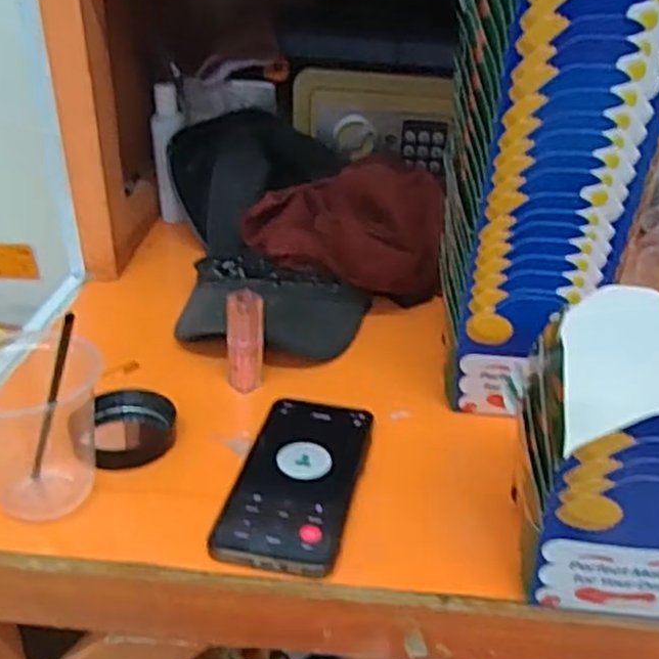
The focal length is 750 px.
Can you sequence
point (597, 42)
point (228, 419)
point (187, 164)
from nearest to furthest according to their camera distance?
point (597, 42)
point (228, 419)
point (187, 164)

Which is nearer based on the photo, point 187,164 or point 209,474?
point 209,474

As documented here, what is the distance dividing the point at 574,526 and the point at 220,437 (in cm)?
26.4

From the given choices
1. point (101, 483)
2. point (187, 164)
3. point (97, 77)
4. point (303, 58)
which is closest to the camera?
point (101, 483)

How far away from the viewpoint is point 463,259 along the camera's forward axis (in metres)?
0.516

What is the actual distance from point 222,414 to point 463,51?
0.988 feet

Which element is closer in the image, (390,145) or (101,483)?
(101,483)

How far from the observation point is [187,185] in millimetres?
775

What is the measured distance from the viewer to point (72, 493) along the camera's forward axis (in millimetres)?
484

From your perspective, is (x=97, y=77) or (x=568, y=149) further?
(x=97, y=77)

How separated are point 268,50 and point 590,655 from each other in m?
0.683

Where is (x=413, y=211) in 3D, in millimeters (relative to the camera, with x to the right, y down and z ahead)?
(77, -107, 683)

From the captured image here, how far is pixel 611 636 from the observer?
453 mm

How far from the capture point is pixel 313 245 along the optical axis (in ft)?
2.252

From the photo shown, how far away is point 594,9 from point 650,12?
0.098ft

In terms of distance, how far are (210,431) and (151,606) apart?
0.131m

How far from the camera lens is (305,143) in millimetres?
825

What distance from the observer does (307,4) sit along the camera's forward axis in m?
0.819

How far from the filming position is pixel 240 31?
83.5 centimetres

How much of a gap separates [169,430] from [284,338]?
0.150m

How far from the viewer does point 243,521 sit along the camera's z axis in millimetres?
461

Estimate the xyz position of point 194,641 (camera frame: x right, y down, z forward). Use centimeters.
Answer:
(-8.7, 20.2, 47.6)

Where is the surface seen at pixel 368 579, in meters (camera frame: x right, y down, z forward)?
(0.023, 0.149, 0.435)
